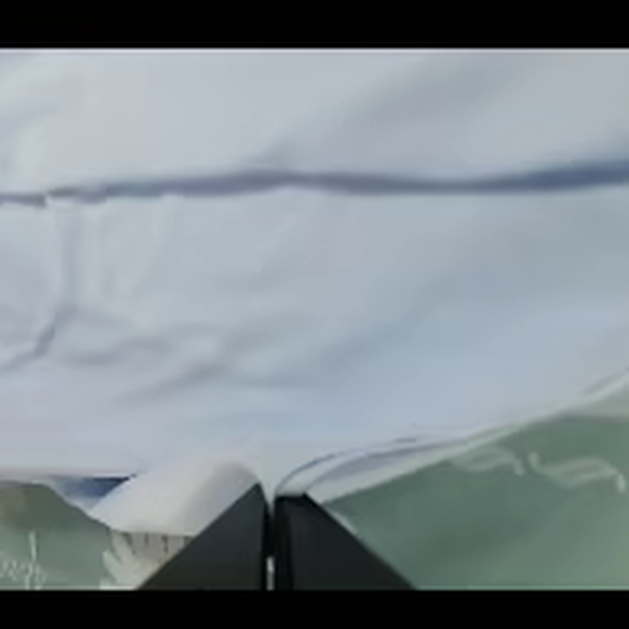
- checking depth order, point <275, 224> or point <604, 153> nearer the camera?
- Point <604, 153>.
- Depth order question: does point <562, 285> come after point <262, 517> going away from the camera? Write 1 for yes and 0 for no.
- 1
- Point <562, 285> from point <269, 514>, distance?
- 145 mm.
- What is the depth value of point <269, 514>?
- 169 mm.
- Depth reading at point <572, 175>?
- 258 mm.
- Depth reading at point <491, 288>?
- 271 mm.
- Measure how far point <262, 517> and point <491, 288> are from each other.
- 141 mm.
